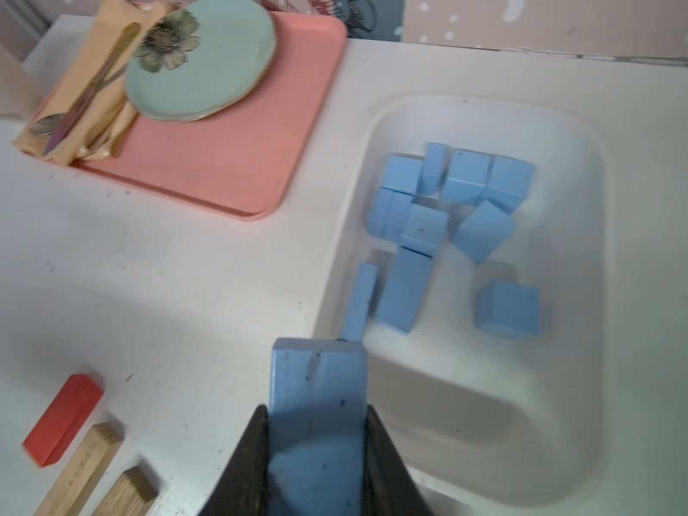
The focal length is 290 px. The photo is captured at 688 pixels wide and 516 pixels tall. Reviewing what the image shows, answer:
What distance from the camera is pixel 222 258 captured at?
275mm

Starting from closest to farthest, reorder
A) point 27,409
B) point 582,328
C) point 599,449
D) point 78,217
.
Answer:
point 599,449
point 582,328
point 27,409
point 78,217

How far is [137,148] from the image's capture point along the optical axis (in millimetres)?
325

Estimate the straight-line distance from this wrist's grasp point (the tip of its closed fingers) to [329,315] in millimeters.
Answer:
113

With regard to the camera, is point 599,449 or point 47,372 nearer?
point 599,449

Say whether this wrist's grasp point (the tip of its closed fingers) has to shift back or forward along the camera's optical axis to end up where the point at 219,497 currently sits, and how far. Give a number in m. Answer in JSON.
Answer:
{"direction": "back", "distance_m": 0.036}

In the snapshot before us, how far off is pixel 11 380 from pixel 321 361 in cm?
36.3

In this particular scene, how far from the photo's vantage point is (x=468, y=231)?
0.775ft

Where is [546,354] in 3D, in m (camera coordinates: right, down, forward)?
(0.139, 0.063, 0.217)

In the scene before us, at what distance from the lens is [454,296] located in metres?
0.250

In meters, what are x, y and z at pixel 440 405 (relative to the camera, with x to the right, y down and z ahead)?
(0.071, 0.102, 0.225)

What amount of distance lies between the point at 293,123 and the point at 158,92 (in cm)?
18.2

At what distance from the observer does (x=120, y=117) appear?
332 mm

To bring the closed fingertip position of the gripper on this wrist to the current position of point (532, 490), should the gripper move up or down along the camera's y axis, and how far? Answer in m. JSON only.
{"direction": "down", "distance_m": 0.062}

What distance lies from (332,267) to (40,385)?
0.301 metres

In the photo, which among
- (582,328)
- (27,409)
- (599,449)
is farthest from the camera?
(27,409)

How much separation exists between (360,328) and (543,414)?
125 millimetres

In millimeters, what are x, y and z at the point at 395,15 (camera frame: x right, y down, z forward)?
(61, -272, 354)

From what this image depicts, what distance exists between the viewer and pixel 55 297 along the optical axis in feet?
0.895

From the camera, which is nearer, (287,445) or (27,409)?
(287,445)

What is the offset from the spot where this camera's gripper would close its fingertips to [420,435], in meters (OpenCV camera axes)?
(0.063, 0.070, 0.122)

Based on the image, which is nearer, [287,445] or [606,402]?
[287,445]

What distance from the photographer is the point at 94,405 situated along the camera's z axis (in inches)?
9.29

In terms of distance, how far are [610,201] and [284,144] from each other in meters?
0.271

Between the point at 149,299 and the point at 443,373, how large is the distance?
0.890ft

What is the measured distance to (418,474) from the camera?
157mm

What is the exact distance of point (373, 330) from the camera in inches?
9.61
